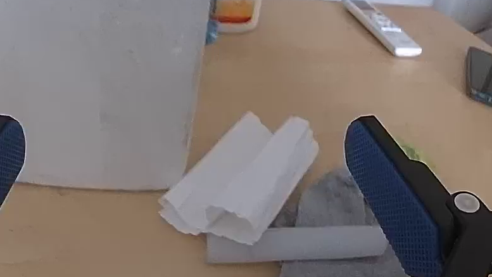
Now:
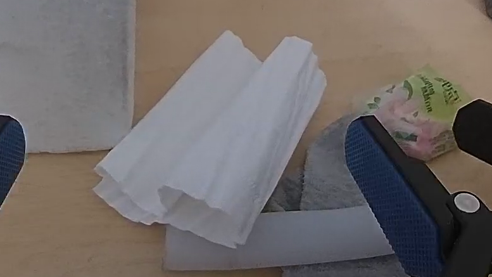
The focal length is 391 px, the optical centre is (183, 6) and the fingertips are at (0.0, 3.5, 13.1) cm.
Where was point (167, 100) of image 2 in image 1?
[207, 158]
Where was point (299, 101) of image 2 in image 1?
[298, 159]
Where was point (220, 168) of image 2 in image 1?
[245, 195]
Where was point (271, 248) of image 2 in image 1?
[275, 249]
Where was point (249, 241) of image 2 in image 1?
[260, 241]
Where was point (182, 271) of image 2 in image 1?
[218, 264]
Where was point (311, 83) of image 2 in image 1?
[307, 148]
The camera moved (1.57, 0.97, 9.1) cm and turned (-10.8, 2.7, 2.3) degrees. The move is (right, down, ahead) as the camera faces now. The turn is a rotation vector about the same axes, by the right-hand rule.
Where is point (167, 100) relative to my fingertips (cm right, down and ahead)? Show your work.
Match in image 1: (207, 158)
Lens distortion: too large to triangulate
Depth by eye ≈ 18.4 cm
Right of the camera = (x − centre x) × depth / focal length = (167 − 183) × 18.4 / 391 = -0.8 cm
Down from the camera = (y − centre y) × depth / focal length = (100 − 6) × 18.4 / 391 = 4.4 cm
Offset = (right, down, depth) − fingertips = (-0.8, 4.4, 18.4) − (0.0, 3.5, 13.1) = (-0.8, 0.9, 5.3) cm
Between the fingers? no
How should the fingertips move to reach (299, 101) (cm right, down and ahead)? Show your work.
Match in image 1: (298, 159)
Lens distortion: too large to triangulate
Depth by eye ≈ 17.1 cm
Right of the camera ≈ 5.3 cm
Down from the camera ≈ 4.4 cm
Offset = (right, down, depth) − fingertips = (5.3, 4.4, 17.1) − (0.0, 3.5, 13.1) = (5.3, 0.9, 4.0) cm
Between the fingers? no
